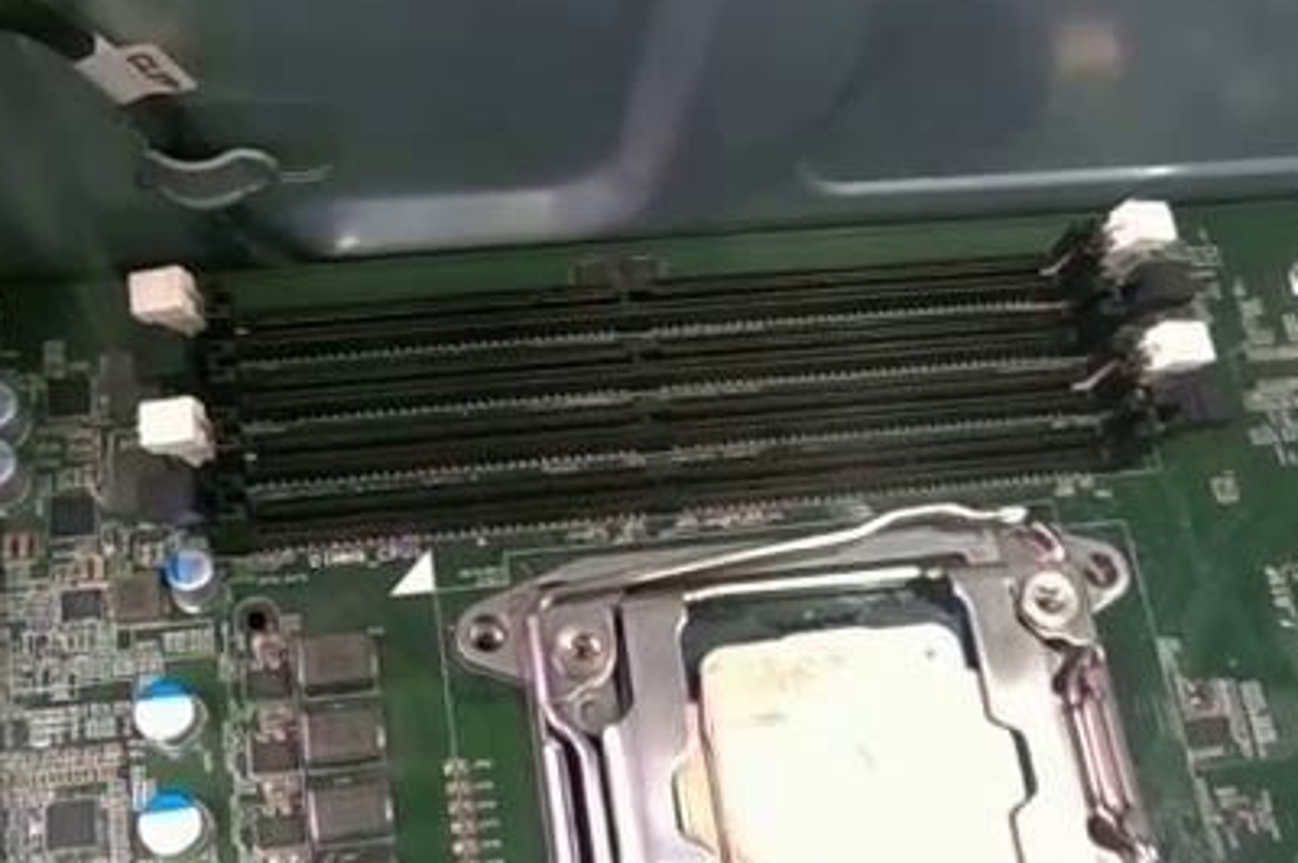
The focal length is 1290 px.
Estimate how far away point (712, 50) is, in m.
0.170
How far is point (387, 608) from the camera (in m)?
0.185
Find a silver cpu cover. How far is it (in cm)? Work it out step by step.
Position in the image: (851, 832)
Opposite edges: (553, 845), (1127, 757)
Apparent size = √((1127 − 553)² + (845 − 757)²) = 581 px
Physical size ≈ 8.2 cm
Depth = focal length × physical size ÷ apparent size = 1290 × 8.2 ÷ 581 = 18.2 cm
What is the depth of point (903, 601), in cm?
18.9
